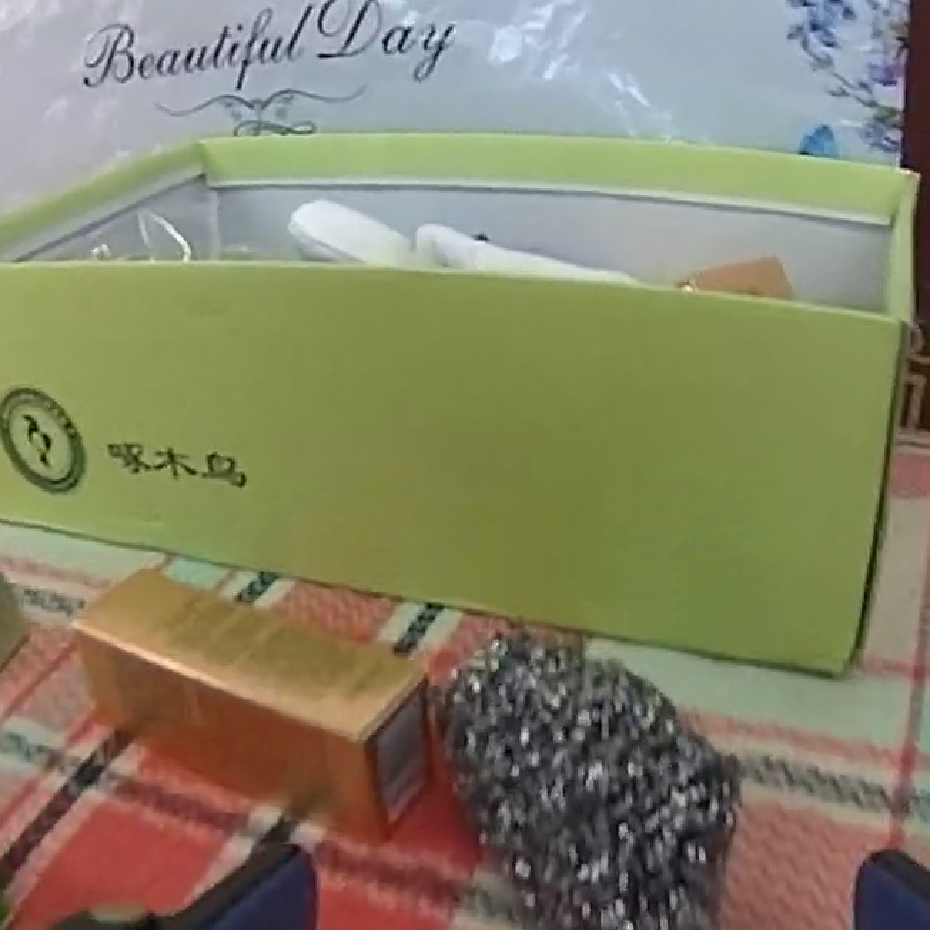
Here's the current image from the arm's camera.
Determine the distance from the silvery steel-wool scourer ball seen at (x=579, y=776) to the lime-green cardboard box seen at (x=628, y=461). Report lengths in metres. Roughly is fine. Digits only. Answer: 0.08
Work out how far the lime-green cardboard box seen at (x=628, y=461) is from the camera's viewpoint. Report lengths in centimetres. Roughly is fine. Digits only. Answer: 23
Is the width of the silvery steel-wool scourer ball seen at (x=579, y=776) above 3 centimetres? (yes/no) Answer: yes
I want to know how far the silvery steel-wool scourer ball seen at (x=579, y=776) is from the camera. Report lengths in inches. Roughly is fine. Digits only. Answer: 7
